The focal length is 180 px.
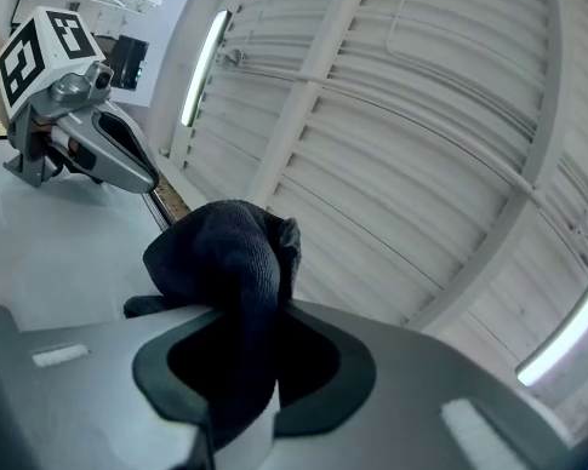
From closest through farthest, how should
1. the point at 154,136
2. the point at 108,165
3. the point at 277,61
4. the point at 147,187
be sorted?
1. the point at 108,165
2. the point at 147,187
3. the point at 277,61
4. the point at 154,136

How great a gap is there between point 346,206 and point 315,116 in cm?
64.1

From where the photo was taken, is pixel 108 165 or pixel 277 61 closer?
pixel 108 165

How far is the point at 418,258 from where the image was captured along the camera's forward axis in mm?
1018

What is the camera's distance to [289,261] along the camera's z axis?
106mm

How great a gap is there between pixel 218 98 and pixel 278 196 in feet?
4.187

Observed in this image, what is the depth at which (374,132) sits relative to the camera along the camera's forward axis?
0.985m

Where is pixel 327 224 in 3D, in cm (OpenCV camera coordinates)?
(23.0, -6.8, 125.4)

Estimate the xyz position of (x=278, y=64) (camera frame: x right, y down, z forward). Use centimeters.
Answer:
(-7.4, -134.8, 110.7)

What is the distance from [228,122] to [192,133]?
2.294 feet

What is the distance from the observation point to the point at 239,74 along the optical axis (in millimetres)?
1294

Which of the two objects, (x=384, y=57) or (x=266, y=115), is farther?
(x=266, y=115)

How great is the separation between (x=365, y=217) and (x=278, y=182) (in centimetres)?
67.3

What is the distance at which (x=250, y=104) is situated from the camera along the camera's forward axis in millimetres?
1320

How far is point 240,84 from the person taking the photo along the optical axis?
1.314m

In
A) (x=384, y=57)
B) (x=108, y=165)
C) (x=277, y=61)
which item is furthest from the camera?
(x=277, y=61)

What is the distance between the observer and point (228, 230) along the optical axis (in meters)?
0.095

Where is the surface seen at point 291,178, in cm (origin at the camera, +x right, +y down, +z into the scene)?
(-1.2, -41.1, 131.0)

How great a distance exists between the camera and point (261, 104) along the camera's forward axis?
1.271 m

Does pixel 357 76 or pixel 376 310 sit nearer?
pixel 357 76

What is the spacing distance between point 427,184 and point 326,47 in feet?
3.326

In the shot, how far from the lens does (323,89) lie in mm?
1023

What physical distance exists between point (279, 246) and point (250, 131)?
1.600m
